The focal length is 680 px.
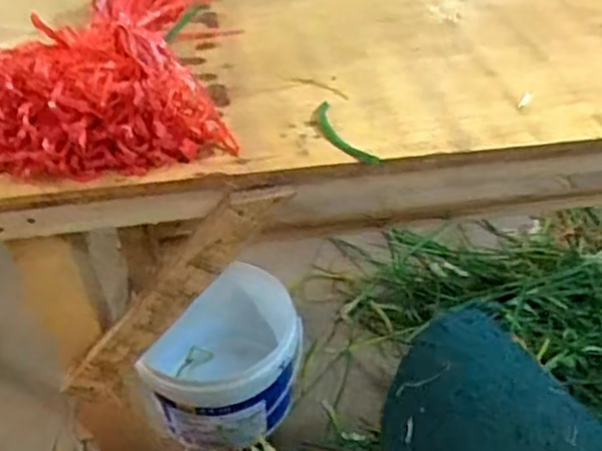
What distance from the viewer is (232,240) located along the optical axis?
552 mm

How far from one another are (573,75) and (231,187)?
359 mm

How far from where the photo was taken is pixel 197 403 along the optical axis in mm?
957

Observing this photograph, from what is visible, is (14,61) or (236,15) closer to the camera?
(14,61)

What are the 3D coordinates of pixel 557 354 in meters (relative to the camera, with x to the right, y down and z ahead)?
(0.403, 0.203, 1.056)

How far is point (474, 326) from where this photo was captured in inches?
21.78

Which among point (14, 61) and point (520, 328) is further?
point (520, 328)

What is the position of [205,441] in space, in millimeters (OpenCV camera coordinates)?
(-142, 323, 1033)

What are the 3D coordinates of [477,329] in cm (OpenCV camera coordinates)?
(14.5, 8.6, 55.2)

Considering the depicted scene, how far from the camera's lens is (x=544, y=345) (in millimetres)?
1070

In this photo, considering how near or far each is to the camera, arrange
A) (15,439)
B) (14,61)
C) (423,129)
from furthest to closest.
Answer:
(15,439) → (423,129) → (14,61)

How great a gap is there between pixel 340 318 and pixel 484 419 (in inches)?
30.60

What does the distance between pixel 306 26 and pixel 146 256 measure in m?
0.481

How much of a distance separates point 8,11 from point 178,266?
415 mm

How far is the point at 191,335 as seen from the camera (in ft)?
3.887

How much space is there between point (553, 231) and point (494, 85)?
949 millimetres

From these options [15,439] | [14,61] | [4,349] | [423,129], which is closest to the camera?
[14,61]

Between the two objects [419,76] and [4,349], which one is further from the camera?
[4,349]

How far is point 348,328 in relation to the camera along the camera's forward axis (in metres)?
1.244

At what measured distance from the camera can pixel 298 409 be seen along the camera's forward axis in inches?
45.00

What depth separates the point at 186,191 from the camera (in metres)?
0.533

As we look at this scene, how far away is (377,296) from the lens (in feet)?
4.246

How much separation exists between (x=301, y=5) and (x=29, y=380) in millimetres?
763
